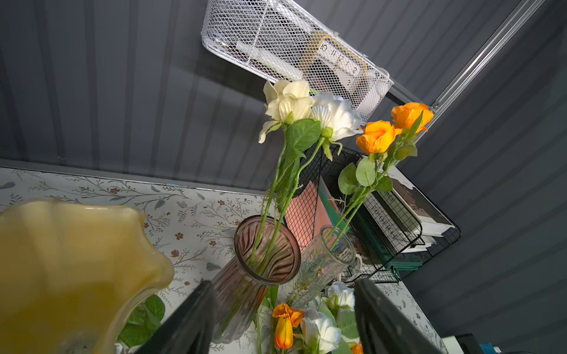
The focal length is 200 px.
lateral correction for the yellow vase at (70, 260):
Left
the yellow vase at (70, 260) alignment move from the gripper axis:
Left 21.0 cm; down 6.9 cm
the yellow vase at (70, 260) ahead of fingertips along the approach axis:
7.7 cm
